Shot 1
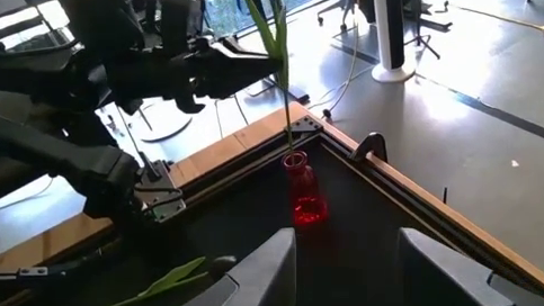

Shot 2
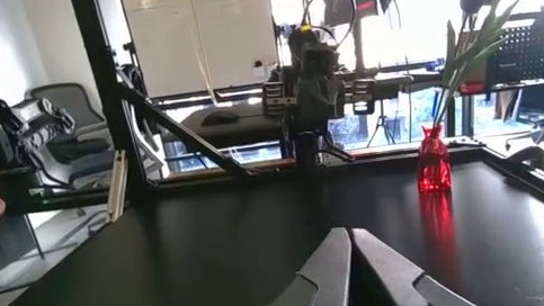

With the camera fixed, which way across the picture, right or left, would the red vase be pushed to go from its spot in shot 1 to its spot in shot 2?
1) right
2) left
1
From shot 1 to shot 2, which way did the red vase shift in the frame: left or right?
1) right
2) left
1
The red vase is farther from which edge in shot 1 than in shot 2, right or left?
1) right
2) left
1
